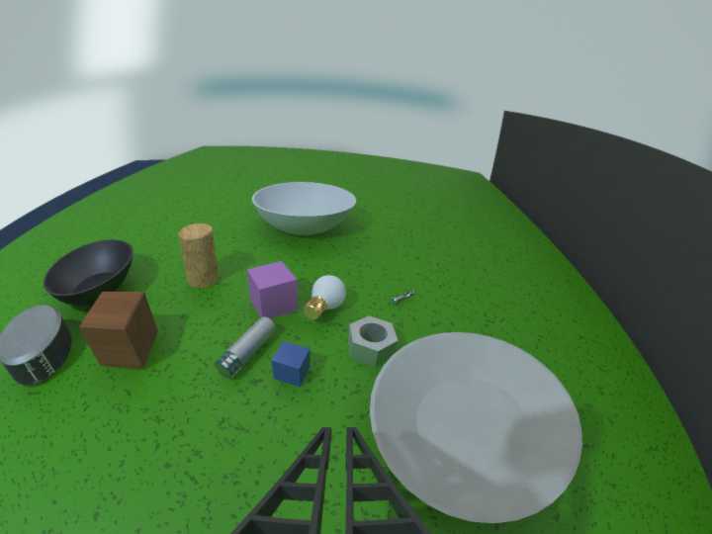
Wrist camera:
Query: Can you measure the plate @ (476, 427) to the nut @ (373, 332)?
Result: 12.4 centimetres
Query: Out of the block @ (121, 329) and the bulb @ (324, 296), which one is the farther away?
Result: the bulb
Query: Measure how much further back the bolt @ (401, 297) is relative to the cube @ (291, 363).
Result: 11.5 centimetres
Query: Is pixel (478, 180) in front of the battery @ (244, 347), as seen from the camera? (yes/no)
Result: no
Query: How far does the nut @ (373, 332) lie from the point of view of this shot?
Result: 28.0 centimetres
